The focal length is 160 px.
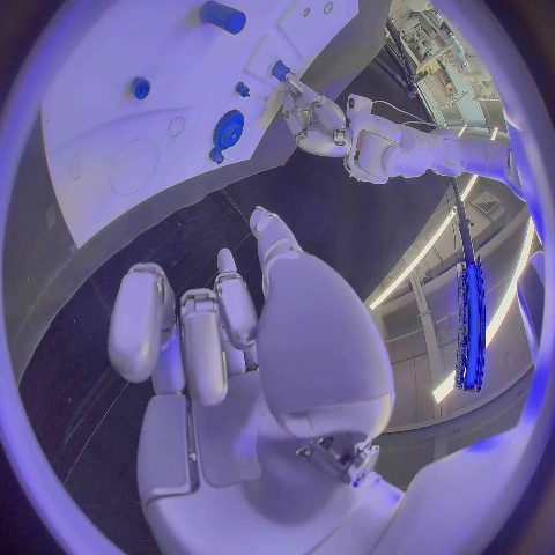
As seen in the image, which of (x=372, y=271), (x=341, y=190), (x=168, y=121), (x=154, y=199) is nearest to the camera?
(x=168, y=121)

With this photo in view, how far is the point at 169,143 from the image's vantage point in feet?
0.491

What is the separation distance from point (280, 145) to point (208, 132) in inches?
15.13

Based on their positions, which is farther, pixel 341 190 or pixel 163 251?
pixel 341 190

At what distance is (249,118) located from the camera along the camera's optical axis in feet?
0.795

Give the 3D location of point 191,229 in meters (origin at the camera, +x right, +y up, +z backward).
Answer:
(-0.369, 0.174, -0.647)

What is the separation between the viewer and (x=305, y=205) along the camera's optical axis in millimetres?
900

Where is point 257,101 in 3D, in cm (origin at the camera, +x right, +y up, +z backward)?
(-2.7, 25.6, -21.5)

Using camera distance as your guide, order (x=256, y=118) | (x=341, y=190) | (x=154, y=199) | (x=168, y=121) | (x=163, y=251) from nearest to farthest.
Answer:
(x=168, y=121) → (x=154, y=199) → (x=256, y=118) → (x=163, y=251) → (x=341, y=190)

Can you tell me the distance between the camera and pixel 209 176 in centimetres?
29.4

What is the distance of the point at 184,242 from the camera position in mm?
623

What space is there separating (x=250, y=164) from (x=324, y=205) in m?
0.596

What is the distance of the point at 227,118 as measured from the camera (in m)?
0.191

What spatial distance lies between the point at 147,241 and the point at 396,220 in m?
1.320

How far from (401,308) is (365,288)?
183.7cm

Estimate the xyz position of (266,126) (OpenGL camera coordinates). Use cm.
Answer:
(-1.4, 29.5, -31.6)

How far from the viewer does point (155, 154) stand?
14.2cm

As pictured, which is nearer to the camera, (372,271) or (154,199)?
(154,199)

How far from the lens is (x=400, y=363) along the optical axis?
5.770ft

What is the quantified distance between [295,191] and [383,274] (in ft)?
2.615

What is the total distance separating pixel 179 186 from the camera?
0.763ft

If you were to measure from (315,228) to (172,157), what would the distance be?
890 millimetres

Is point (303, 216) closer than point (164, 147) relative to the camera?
No
